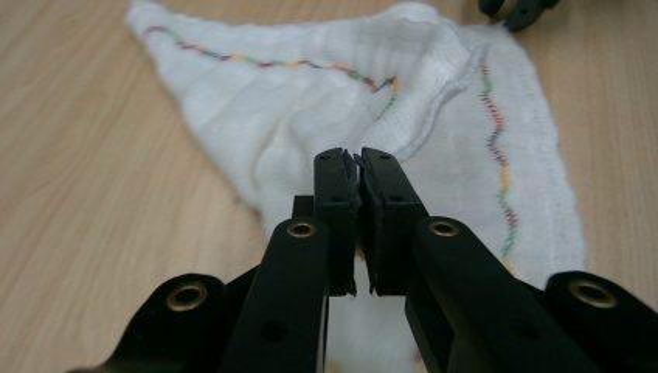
Prompt: From where the camera stands, is the spot at (640, 275) or the cloth at (311, 100) closer?
Response: the spot at (640, 275)

Prompt: Between the cloth at (311, 100) and the spot at (20, 185), what's the distance (cm)?
Response: ~17.6 centimeters

Prompt: dist the spot at (601, 90) to the spot at (464, 61) (cm)?
Response: ~7.8 centimeters

Prompt: How far from the camera would you say the spot at (157, 243) is (cm)?
Response: ~17.1 centimeters

Prompt: Camera-to-spot at (601, 90) range (cm)?
Response: ~18.6 centimeters

